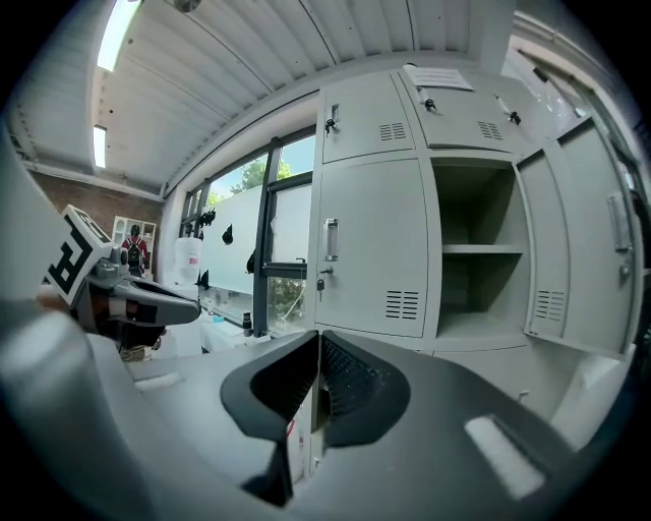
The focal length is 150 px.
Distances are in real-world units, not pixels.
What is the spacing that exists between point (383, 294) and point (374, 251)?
0.10 m

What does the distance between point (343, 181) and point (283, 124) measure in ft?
5.28

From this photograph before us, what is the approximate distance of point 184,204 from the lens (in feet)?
8.29

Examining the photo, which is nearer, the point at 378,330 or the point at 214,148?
the point at 378,330

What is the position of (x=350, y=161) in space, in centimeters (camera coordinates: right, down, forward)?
(7.3, -25.8, 37.4)

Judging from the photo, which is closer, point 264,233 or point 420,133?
point 420,133

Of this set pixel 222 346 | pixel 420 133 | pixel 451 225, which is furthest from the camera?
pixel 222 346

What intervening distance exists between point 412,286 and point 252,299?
5.091 feet

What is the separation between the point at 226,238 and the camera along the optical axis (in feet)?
5.79

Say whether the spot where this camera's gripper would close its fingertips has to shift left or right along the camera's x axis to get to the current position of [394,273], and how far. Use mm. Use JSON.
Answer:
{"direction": "right", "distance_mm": 160}

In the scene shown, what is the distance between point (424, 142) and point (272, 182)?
4.831 feet

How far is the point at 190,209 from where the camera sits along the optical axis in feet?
8.27

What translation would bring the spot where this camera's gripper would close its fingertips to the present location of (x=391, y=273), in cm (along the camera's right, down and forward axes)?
(15.4, -1.7, 21.0)

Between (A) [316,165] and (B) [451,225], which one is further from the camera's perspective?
(B) [451,225]

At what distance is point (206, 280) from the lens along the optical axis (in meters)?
1.94

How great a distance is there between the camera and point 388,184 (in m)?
0.33

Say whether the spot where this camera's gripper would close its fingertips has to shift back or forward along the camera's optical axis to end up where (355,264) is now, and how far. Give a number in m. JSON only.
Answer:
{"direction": "forward", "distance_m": 0.244}

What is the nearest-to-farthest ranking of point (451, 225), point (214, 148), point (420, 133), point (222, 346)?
1. point (420, 133)
2. point (451, 225)
3. point (222, 346)
4. point (214, 148)

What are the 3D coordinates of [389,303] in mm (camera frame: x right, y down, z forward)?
(144, 103, 313)

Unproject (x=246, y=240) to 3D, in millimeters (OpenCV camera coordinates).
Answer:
(-840, -177, 1579)

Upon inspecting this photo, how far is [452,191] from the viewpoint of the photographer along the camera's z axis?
435 millimetres

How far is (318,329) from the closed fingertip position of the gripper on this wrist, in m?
0.30

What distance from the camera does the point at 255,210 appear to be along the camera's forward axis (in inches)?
61.36

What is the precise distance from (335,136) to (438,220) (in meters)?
0.38

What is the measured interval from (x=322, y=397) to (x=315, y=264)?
467mm

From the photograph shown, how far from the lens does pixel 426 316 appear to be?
0.28 meters

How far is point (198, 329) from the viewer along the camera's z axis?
3.895ft
